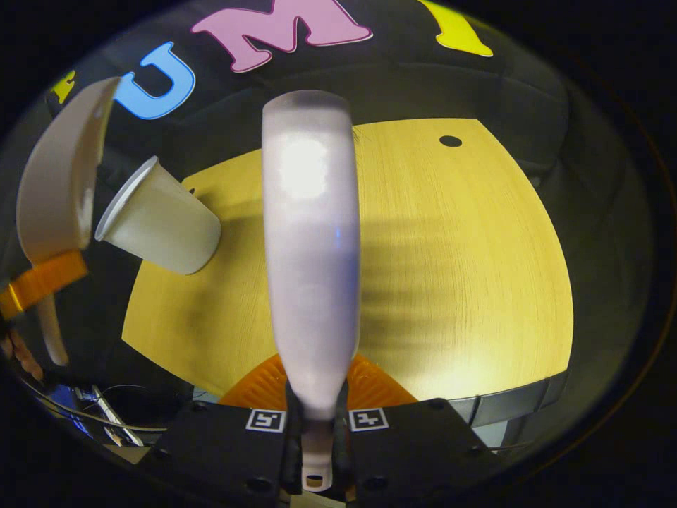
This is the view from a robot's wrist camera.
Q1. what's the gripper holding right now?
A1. a pale, scoop-like utensil by its handle

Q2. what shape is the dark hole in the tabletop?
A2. round

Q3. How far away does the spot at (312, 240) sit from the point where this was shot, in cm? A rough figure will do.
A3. 9 centimeters.

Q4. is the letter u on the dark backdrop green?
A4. no, the letter u is light blue.

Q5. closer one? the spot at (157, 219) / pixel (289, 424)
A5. Pixel (289, 424).

